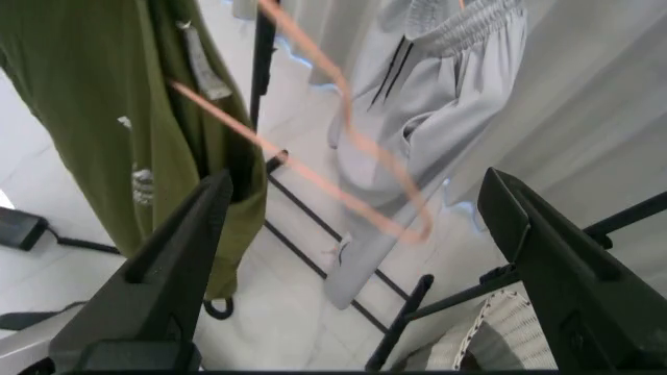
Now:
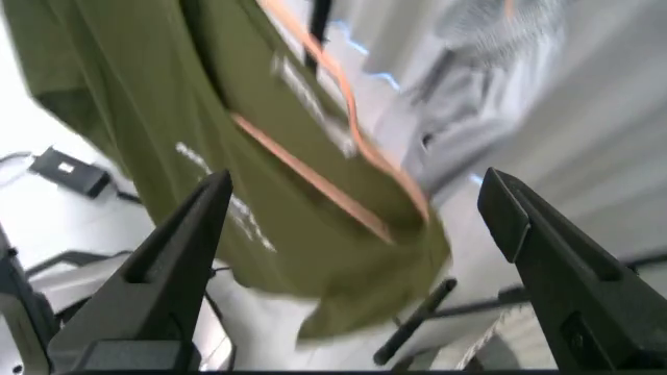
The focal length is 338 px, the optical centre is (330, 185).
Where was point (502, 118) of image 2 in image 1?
[483, 97]
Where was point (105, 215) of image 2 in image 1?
[45, 267]
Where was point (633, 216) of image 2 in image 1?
[580, 189]
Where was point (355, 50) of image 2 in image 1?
[300, 64]
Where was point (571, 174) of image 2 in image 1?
[522, 158]
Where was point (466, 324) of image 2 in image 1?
[449, 318]
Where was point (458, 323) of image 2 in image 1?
[441, 318]
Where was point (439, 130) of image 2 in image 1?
[413, 122]
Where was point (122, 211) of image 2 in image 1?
[65, 260]
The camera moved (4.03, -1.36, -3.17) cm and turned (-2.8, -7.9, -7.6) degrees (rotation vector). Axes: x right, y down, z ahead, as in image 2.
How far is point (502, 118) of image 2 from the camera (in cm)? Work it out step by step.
In image 1: (483, 97)
Lens distortion: small
With the camera's turn undone = (483, 97) rotated by (2.8, 7.9, 7.6) degrees = (559, 98)
Shift in x = 559 - 502 = 57 px
Pixels from centre = 559 - 330 = 229 px
Depth = (focal length × move right - pixels from centre × move ahead) / shift = (338 × 4.03 - 229 × (-3.17)) / 57 = (1362.14 - (-725.93)) / 57 = 2088.07 / 57 = 36.6 cm
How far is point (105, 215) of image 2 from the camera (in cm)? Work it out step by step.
In image 1: (45, 267)
Lens distortion: small
With the camera's turn undone = (45, 267) rotated by (2.8, 7.9, 7.6) degrees = (112, 211)
Shift in x = 112 - 105 = 7 px, too small to triangulate
Depth ≈ 108.1 cm
